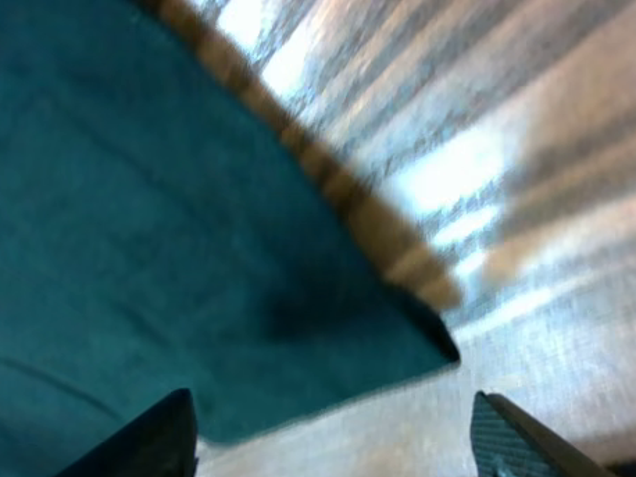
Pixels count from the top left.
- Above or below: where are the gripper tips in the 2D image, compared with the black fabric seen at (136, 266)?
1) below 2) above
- 1)
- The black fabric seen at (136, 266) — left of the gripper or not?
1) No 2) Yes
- 2)
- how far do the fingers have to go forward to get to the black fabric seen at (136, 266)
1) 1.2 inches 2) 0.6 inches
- 1)
